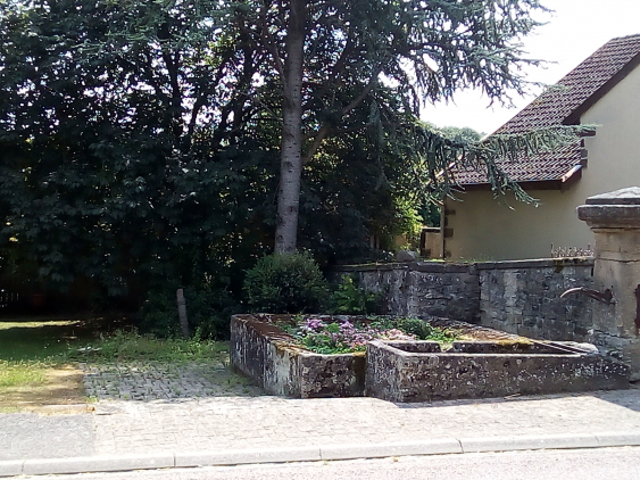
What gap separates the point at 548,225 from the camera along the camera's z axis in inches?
793

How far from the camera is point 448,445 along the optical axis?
21.9 feet

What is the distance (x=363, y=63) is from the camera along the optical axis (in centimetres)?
1824

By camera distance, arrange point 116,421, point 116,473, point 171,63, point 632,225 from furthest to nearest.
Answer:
point 171,63, point 632,225, point 116,421, point 116,473

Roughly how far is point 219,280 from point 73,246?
3538 millimetres

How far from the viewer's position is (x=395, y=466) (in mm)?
6242

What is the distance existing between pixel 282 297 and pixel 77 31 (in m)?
8.20

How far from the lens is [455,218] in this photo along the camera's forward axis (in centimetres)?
2353

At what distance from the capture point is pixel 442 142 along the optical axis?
18.4 meters

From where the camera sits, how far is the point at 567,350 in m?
9.51

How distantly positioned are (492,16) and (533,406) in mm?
11531

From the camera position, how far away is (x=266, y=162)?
18860mm

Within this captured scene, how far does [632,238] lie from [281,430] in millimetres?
4881

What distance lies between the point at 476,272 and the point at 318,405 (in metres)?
7.53

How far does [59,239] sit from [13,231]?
1003 mm

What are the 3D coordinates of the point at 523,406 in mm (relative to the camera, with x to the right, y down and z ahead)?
(2181, 1786, 8088)

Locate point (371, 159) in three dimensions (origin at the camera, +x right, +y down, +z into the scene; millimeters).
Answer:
(1365, -2135, 20179)

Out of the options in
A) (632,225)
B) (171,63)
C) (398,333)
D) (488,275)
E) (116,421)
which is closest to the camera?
(116,421)

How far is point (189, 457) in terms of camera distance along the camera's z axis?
636cm

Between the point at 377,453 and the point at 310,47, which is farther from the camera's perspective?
the point at 310,47

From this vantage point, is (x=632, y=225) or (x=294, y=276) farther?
(x=294, y=276)

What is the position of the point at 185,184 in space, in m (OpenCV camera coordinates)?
(-3.05, -1.25, 17.35)

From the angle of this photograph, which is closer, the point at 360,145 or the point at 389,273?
the point at 389,273
